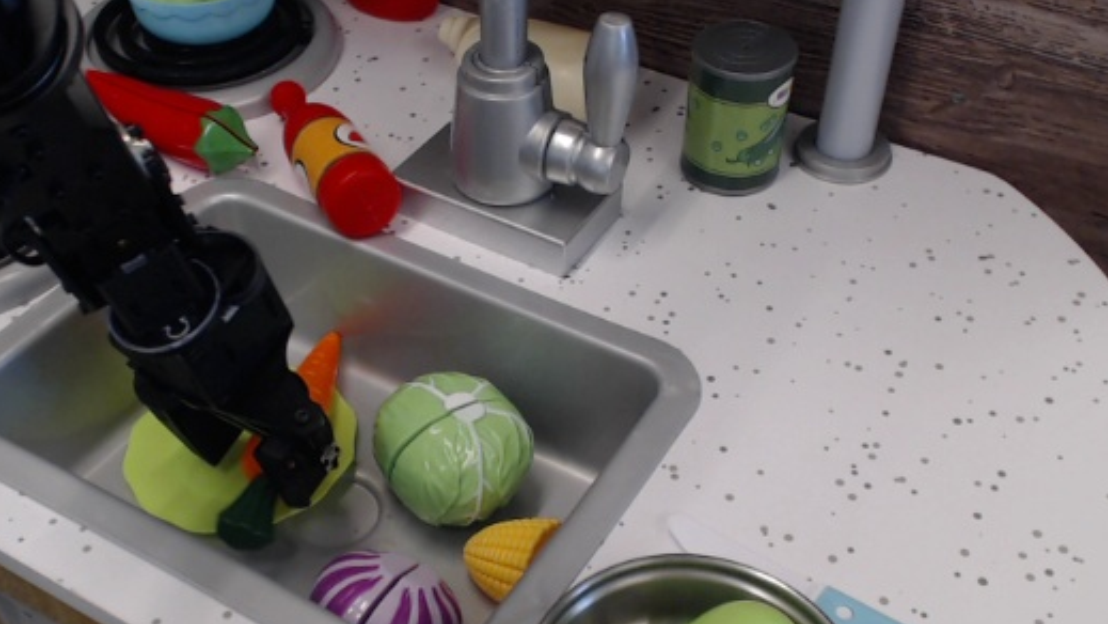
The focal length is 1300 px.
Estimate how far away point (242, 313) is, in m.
0.471
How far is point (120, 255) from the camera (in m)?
0.423
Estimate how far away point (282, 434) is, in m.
0.486
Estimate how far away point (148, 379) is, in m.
0.513
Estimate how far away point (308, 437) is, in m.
0.481
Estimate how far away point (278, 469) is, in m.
0.493
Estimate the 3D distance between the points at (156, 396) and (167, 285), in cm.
9.0
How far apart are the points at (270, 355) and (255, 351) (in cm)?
0.7
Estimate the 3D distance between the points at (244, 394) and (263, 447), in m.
0.022
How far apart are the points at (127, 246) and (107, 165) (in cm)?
5.1
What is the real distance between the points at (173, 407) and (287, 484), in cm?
6.0
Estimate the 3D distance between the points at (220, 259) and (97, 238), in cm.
4.8
